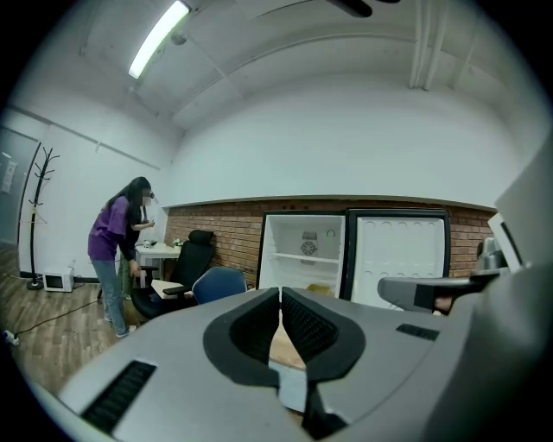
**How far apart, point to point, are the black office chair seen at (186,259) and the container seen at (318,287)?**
55.0 in

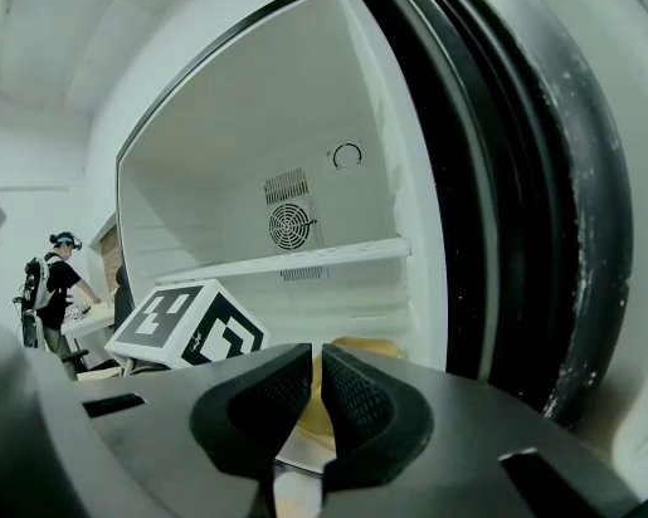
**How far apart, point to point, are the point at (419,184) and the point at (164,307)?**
6.8 in

